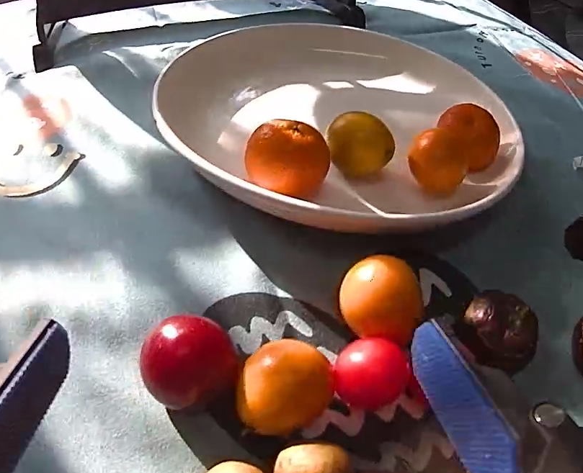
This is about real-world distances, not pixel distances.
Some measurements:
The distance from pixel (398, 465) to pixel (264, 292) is 0.102 m.
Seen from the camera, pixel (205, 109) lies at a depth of 0.299 m.
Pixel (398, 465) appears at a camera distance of 0.159 m.
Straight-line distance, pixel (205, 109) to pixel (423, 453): 0.254 m.
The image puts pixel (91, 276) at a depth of 0.205 m.
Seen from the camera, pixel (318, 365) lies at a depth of 0.160 m.
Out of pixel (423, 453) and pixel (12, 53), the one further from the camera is pixel (12, 53).
